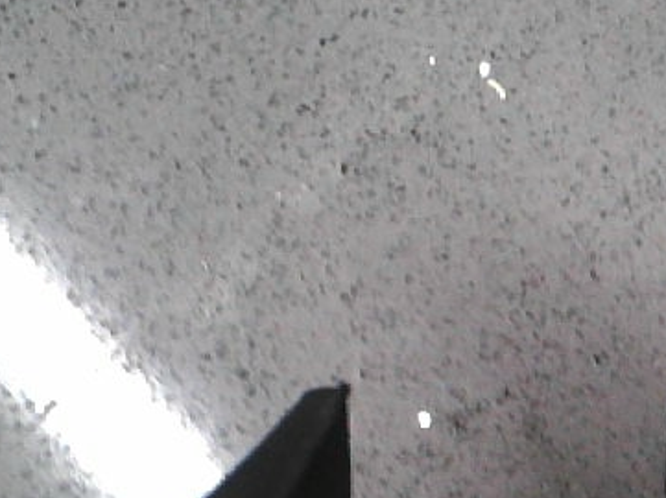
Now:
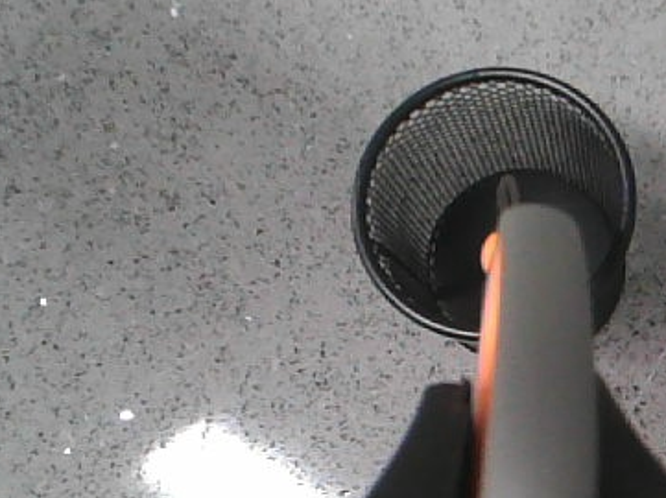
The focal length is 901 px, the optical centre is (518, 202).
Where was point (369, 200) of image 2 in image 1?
out of view
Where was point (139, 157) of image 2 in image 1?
out of view
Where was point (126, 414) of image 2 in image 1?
out of view
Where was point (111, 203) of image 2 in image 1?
out of view
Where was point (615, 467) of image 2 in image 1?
on the gripper
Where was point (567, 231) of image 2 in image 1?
moved
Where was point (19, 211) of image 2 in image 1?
out of view
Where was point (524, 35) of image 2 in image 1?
out of view
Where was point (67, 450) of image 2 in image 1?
out of view
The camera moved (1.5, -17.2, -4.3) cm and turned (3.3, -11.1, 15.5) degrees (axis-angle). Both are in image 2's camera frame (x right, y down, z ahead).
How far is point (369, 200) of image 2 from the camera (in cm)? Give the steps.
Same point in image 1: out of view, so can't triangulate
Estimated depth ~ 28.8 cm
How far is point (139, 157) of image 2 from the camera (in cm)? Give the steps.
Same point in image 1: out of view, so can't triangulate
Estimated depth ~ 40.2 cm
